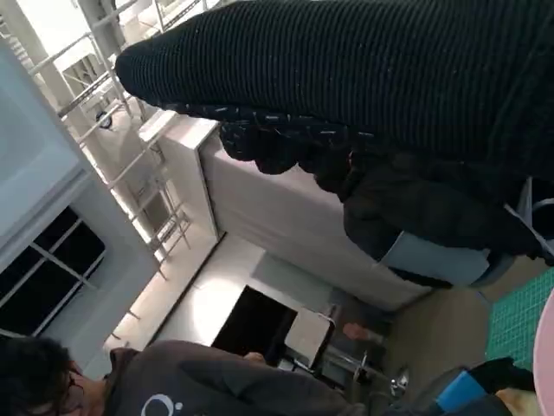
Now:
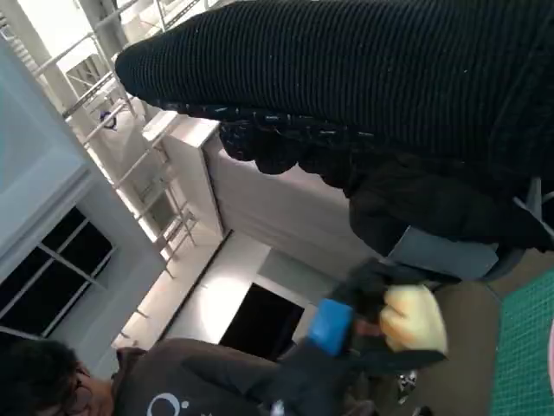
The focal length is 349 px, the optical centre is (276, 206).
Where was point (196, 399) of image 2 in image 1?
[190, 400]
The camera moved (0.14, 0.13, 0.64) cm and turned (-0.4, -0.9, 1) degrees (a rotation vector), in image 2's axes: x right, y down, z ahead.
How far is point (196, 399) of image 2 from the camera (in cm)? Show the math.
In image 1: (190, 400)
Lens distortion: small
Without the rotation = (190, 400) rotated by (0.4, 0.9, -1) degrees = (199, 398)
Parallax in x = 199 - 196 = 3 px, too small to triangulate
Depth ~ 61.7 cm
